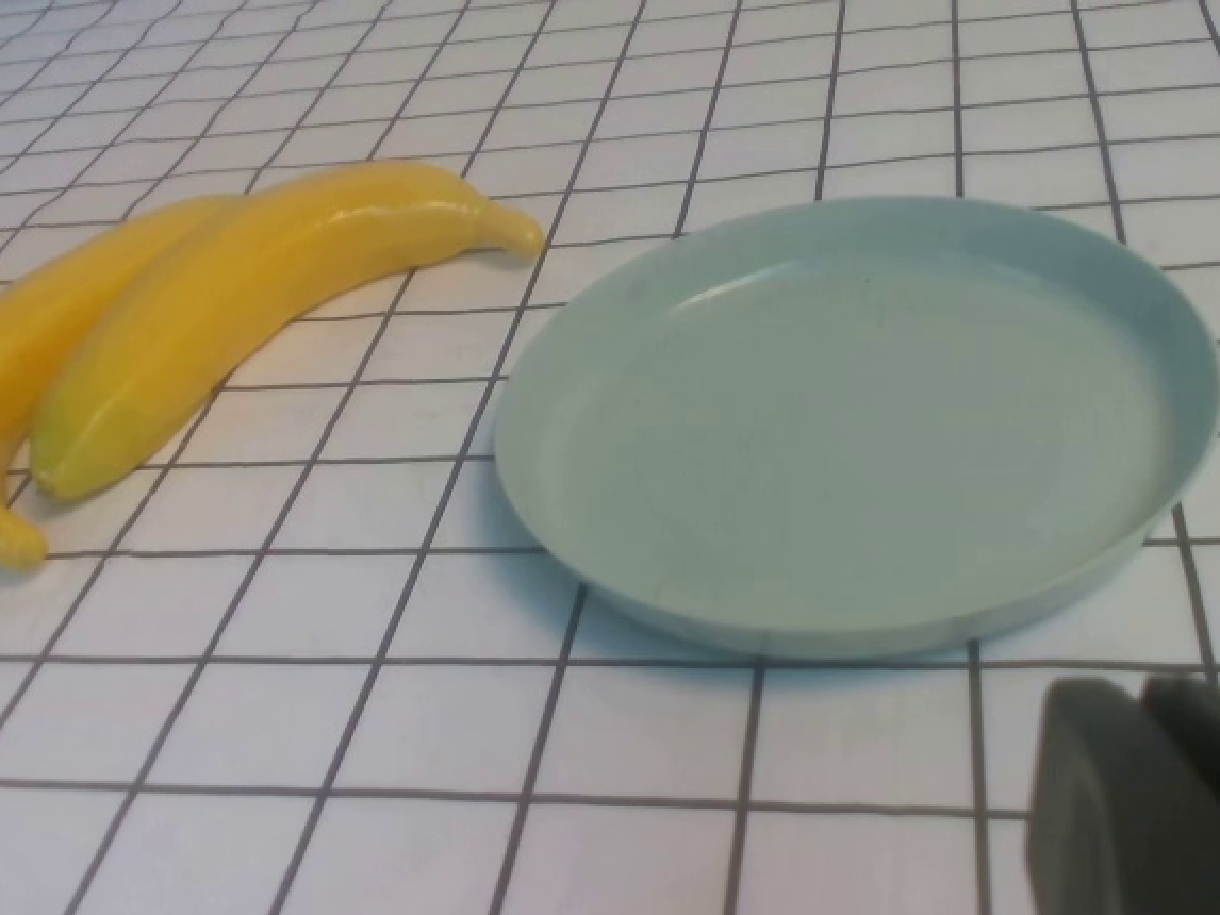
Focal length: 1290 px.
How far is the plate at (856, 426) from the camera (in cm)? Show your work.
Actual size ≈ 19.1 cm
Edge pixels: (496, 442), (1219, 414)
Apparent size = √((1219 − 496)² + (442 − 414)²) = 724 px
Distance from the camera = focal length × actual size / apparent size = 1290 × 19.1 / 724 = 34.0 cm
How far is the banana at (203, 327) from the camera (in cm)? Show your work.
Actual size ≈ 16.6 cm
Edge pixels: (37, 417), (466, 186)
Apparent size = √((466 − 37)² + (417 − 186)²) = 487 px
Distance from the camera = focal length × actual size / apparent size = 1290 × 16.6 / 487 = 44.0 cm
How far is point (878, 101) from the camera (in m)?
0.521
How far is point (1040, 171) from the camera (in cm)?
45.6
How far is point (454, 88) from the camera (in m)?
0.616
